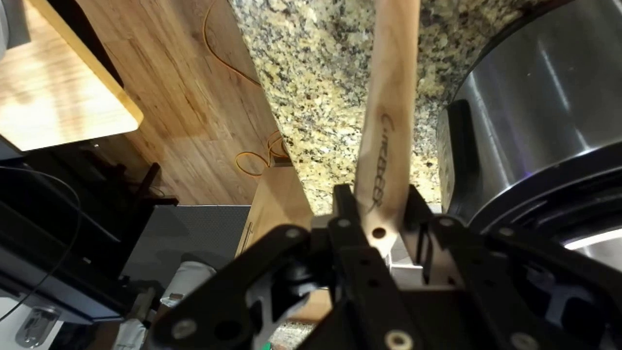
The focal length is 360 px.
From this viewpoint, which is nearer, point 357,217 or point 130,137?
point 357,217

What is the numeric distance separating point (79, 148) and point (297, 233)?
2361 mm

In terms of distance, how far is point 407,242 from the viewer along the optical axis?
0.153 meters

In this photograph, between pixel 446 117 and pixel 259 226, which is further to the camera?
pixel 259 226

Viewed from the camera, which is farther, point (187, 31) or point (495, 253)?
point (187, 31)

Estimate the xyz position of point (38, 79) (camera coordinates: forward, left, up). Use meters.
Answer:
(0.413, 0.319, 0.112)

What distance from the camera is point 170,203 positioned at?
243.6cm

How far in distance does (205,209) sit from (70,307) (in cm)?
90.2

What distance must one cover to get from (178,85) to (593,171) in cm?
165.9

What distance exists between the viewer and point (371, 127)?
0.478 ft

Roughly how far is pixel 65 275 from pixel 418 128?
71.85 inches

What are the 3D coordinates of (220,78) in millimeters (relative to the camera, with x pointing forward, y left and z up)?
(1537, 399, 418)

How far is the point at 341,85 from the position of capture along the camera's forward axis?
1.301 ft

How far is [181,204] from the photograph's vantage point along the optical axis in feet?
8.014

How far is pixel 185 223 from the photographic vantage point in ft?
8.640

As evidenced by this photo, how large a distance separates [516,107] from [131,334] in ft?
14.193

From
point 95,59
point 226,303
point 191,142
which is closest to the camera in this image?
point 226,303

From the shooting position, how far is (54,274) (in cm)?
159.7

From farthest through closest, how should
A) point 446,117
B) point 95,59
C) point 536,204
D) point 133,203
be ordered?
point 133,203 → point 95,59 → point 446,117 → point 536,204

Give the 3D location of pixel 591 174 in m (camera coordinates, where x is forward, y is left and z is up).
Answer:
(0.181, -0.141, 0.001)

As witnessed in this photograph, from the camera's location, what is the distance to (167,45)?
4.753ft

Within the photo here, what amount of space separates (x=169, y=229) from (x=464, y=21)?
2.784 metres

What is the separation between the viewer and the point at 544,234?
0.669ft
